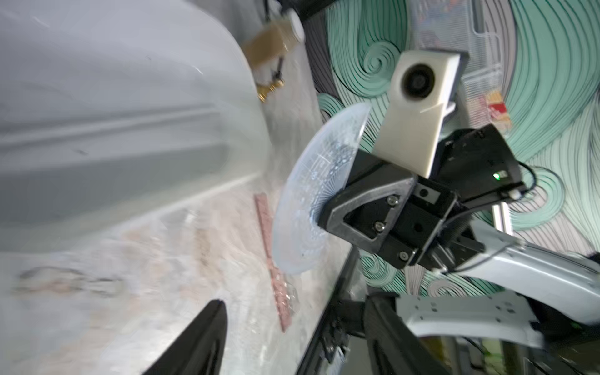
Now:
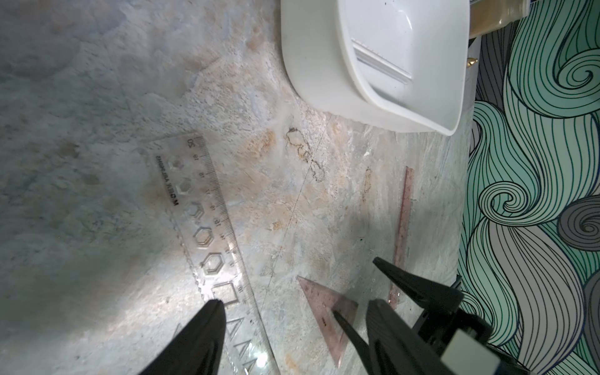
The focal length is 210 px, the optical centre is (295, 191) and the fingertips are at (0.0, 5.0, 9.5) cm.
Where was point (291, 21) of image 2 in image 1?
out of view
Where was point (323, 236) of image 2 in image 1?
[153, 341]
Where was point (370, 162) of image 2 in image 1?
[198, 222]
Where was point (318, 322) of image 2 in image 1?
out of view
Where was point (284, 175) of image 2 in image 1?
[37, 335]
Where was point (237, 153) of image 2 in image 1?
out of view
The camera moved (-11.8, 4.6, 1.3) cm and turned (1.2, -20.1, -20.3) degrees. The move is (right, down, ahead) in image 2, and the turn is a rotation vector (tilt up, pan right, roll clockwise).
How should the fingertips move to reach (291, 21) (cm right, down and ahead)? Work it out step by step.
Match in image 1: out of view, so can't triangulate
Estimated depth: about 13.7 cm
Right of the camera: about -0.3 cm
Down from the camera: about -10.4 cm
From the fingertips = (right, down, depth) - fingertips = (-0.3, -10.4, 13.7) - (0.0, 5.0, 9.5) = (-0.3, -15.4, 4.2) cm
Is that point where the fingertips would close? no
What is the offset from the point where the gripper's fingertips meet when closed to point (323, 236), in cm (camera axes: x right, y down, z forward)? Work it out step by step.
Match in image 1: (153, 341)
Lens distortion: small
Corrected for the turn = (153, 341) rotated by (-1.2, 20.1, 20.3) degrees = (206, 283)
Parallax in x = 206 - 323 = -117 px
Pixels from centre = 206 - 295 = -89 px
Depth = (focal length * move right - pixels from centre * move ahead) / parallax = (210 * (-11.8) - (-89) * 1.3) / (-117) = (-2478 - (-115.7)) / (-117) = -2362.3 / (-117) = 20.2 cm
Right of the camera: about 2.7 cm
Down from the camera: about 4.1 cm
From the fingertips = (right, down, depth) - fingertips = (2.7, 4.1, 20.2) - (0.0, 5.0, 9.5) = (2.7, -0.9, 10.7) cm
Is that point where the fingertips would close? no
